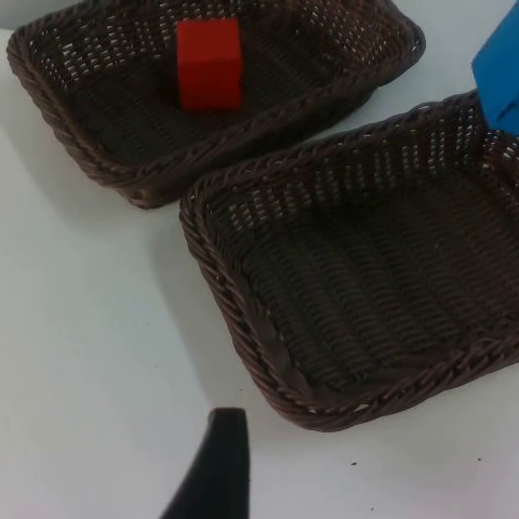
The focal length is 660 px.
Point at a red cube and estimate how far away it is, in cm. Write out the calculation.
Location: (209, 49)
Endpoints: (177, 64), (241, 64)
Size in the image = 241 − 177 = 64 px
Actual size ≈ 4.9 cm
Depth = focal length × actual size / size in the image = 660 × 4.9 / 64 = 50.5 cm
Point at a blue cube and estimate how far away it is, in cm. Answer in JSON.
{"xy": [509, 67], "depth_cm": 32.0}
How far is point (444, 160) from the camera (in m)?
0.509
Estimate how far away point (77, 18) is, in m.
0.534
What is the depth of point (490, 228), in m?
0.490
